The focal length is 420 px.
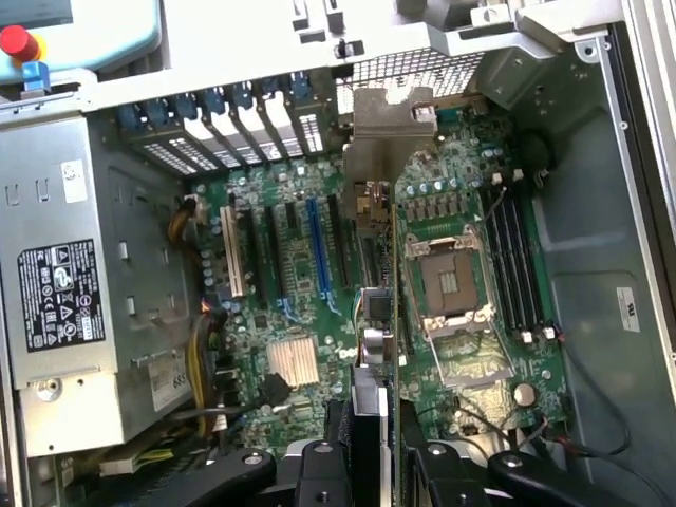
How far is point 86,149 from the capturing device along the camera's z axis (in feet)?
0.865

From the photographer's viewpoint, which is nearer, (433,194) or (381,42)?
(381,42)

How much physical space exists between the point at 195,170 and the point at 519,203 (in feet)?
1.011

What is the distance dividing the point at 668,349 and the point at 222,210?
353 mm

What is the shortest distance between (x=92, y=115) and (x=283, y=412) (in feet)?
0.955

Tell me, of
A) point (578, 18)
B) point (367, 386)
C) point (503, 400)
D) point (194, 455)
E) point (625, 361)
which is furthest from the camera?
point (503, 400)

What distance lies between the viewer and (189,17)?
1.453 ft

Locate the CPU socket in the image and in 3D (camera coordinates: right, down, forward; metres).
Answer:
(449, 280), at (0.106, 0.021, 0.393)

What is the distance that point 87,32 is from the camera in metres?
0.409

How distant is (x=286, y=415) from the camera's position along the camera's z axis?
1.288 ft

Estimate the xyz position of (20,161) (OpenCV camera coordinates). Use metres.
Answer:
(-0.203, -0.063, 0.264)

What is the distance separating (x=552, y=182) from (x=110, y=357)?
36.3 cm

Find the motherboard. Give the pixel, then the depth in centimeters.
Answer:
(306, 317), 39.8 centimeters

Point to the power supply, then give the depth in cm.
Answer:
(63, 306), 25.7 cm

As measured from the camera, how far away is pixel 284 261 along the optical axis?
0.402 m

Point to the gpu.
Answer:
(377, 317)

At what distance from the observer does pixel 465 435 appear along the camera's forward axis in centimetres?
38.3

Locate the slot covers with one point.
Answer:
(243,121)

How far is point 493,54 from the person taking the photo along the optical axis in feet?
0.960

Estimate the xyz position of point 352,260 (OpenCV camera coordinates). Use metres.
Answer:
(0.014, 0.002, 0.398)

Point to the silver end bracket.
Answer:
(389, 137)

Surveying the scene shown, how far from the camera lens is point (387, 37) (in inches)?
10.08

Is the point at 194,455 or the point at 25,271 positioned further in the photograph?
the point at 194,455
